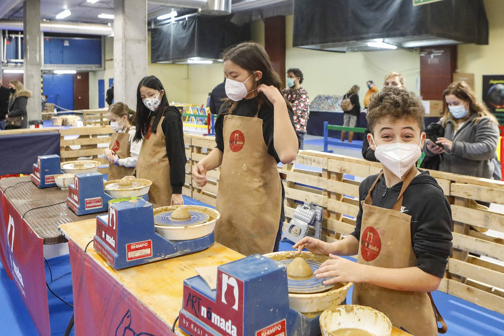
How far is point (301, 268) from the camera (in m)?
1.274
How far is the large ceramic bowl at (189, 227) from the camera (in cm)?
177.0
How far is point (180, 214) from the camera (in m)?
1.837
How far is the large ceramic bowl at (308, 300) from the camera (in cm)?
117.7
